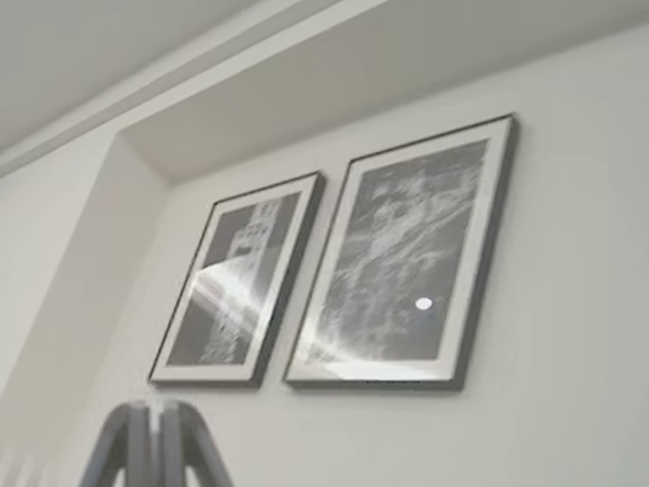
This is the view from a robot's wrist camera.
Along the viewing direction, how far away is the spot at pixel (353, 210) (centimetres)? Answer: 182.9 cm or so.
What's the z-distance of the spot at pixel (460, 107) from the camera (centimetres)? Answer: The camera is 188.1 cm from the spot at pixel (460, 107).
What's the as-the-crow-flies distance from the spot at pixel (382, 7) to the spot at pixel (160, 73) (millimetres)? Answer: Straight line: 854 mm.
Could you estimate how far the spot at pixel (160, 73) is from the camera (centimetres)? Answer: 235.3 cm from the camera.
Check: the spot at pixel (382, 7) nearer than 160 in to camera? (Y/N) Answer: Y.
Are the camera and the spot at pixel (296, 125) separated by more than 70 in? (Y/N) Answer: Y.
